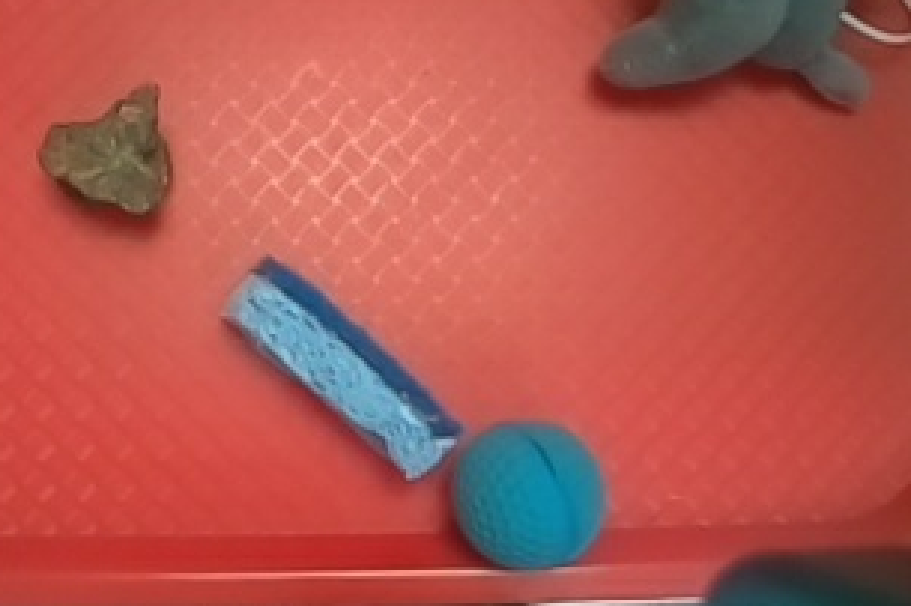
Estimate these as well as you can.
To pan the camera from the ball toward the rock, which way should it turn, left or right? left
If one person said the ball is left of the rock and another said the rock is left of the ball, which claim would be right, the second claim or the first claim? the second claim
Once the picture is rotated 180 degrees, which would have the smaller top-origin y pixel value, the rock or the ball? the ball
